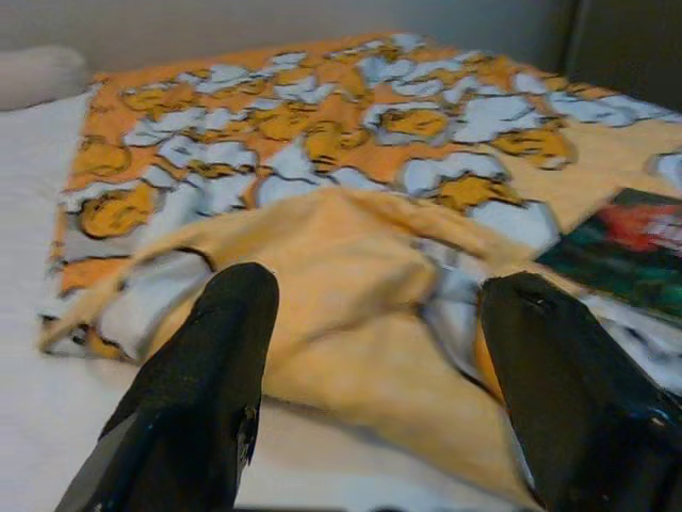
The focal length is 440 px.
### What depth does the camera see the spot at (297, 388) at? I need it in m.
0.275 m

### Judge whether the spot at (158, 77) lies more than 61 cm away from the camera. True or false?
True

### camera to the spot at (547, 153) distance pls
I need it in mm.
554 mm

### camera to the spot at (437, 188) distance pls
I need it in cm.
50.0 cm

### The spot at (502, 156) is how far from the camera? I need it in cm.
55.4 cm

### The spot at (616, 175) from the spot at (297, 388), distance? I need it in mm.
448 mm

